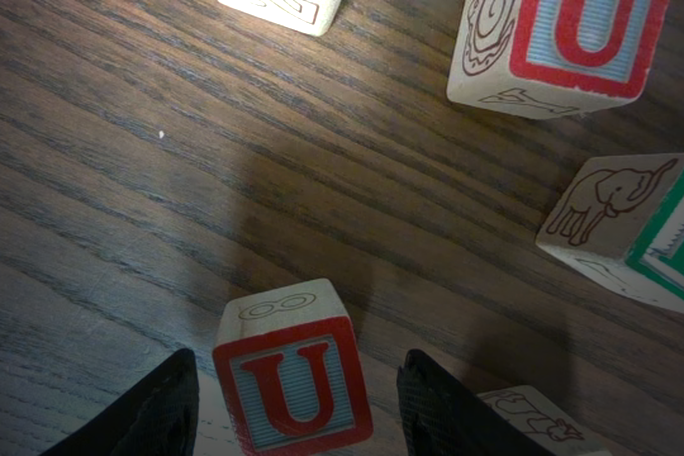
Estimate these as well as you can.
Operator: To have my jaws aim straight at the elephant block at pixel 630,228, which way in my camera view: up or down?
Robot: up
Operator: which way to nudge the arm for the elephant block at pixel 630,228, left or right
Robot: right
